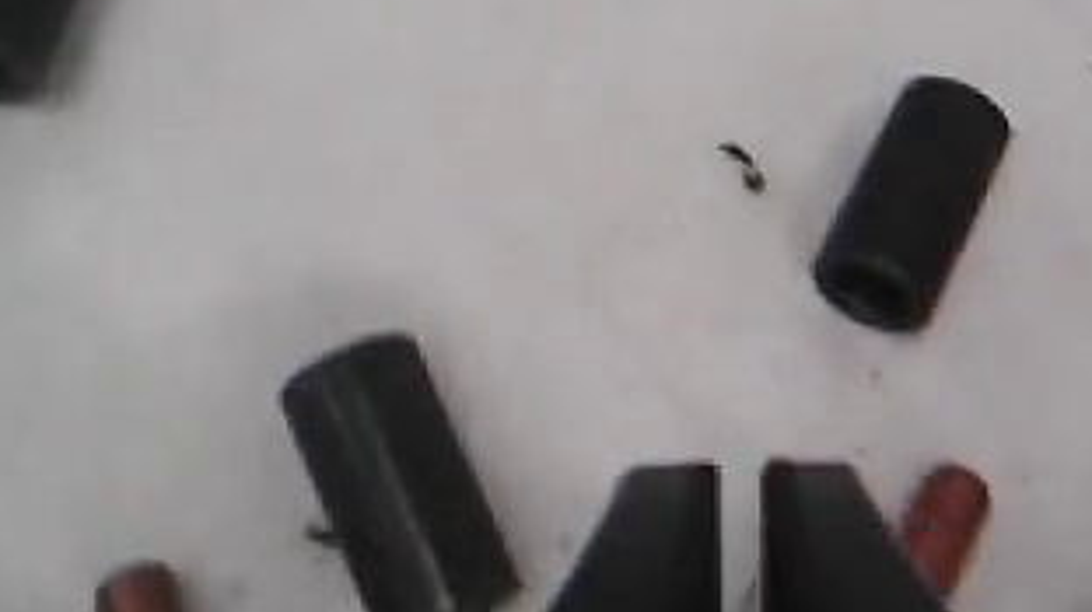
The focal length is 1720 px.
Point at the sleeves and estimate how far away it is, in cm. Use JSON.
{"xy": [915, 201], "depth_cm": 23.5}
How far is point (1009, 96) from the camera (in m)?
0.268
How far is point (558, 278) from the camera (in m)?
0.232
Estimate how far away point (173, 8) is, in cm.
23.3
